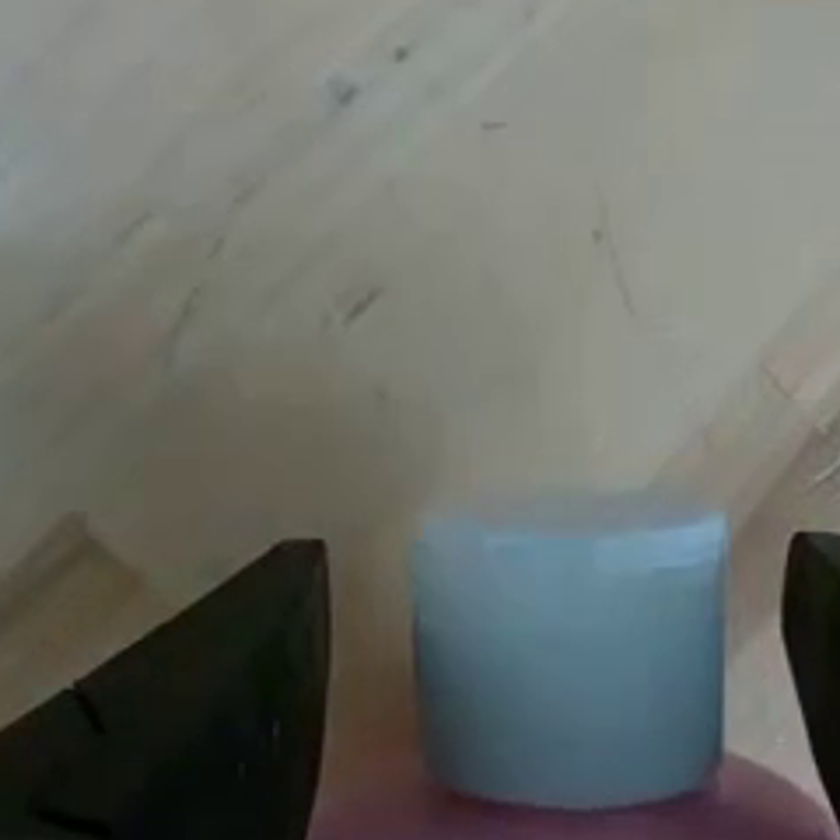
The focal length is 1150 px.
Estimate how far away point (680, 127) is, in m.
0.129
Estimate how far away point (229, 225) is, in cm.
11.4
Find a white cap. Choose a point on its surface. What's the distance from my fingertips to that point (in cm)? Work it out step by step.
Where the fingertips would meet: at (585, 600), depth ≈ 10.9 cm
White cap: at (568, 586), depth ≈ 9.9 cm
Ahead = object depth - fingertip depth = 9.9 - 10.9 = -1.0 cm
Right of the fingertips ≈ -0.2 cm
Down from the fingertips ≈ -0.3 cm
Straight-line distance = √(ahead² + right² + down²) = √((-1.0)² + (-0.2)² + (-0.3)²) = 1.1 cm
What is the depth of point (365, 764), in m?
0.121
